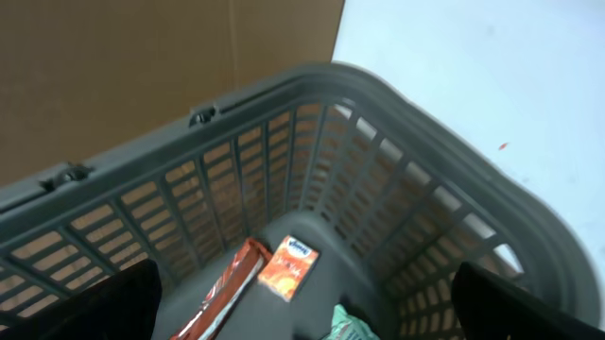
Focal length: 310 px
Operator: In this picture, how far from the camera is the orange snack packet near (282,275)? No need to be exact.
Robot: About 40 cm
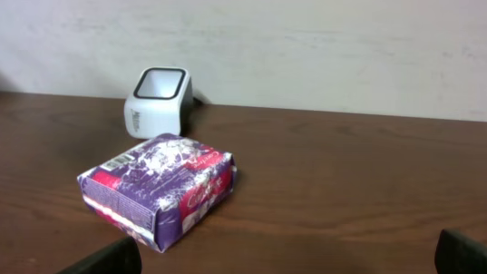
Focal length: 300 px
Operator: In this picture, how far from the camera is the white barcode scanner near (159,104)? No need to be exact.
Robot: About 45 cm
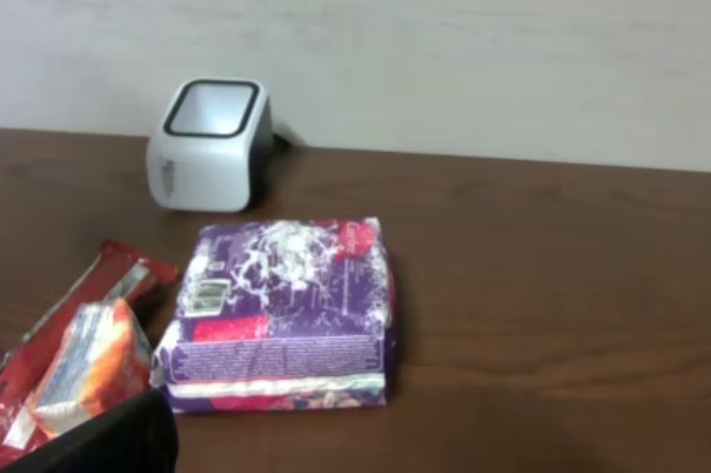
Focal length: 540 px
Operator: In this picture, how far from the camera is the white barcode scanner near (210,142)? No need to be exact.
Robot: About 45 cm
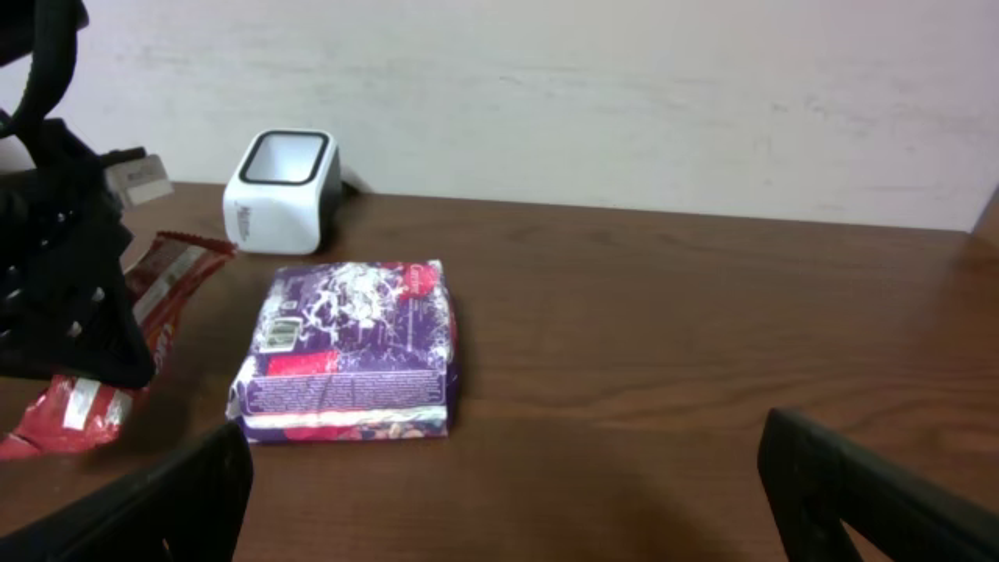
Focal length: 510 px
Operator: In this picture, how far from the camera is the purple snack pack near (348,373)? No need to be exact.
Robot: About 27 cm
